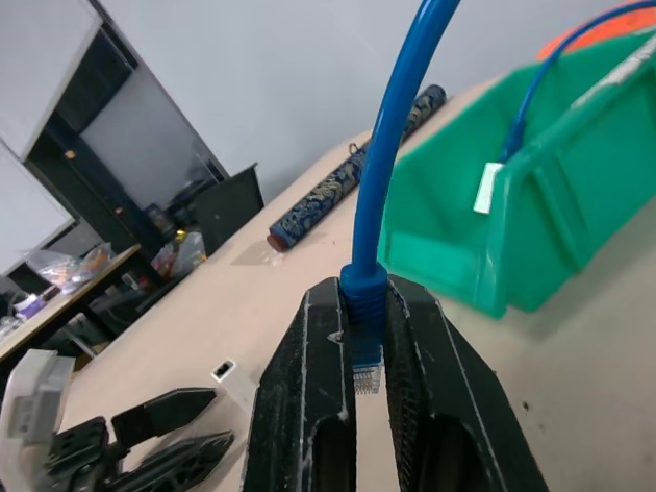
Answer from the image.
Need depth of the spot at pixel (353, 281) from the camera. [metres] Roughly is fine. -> 0.09
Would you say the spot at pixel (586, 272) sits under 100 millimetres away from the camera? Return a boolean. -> False
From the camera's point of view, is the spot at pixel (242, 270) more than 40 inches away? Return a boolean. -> False
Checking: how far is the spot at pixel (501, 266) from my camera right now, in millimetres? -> 177
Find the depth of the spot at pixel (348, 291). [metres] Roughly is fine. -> 0.09
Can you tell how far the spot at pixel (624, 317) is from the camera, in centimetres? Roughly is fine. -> 17
